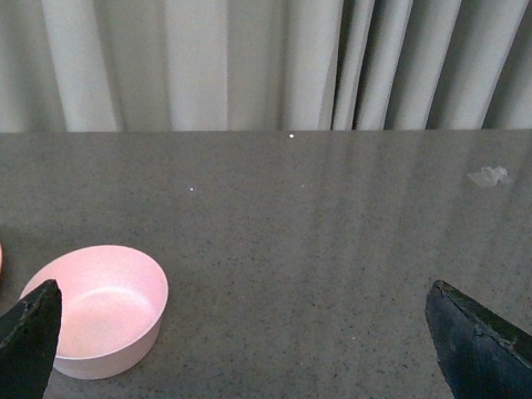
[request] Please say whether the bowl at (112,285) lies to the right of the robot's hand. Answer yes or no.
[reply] No
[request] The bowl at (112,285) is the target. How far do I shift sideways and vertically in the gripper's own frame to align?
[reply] Move the gripper 9.9 centimeters left and 21.6 centimeters down.
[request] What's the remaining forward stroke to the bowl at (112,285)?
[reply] Close to 24.3 centimeters.
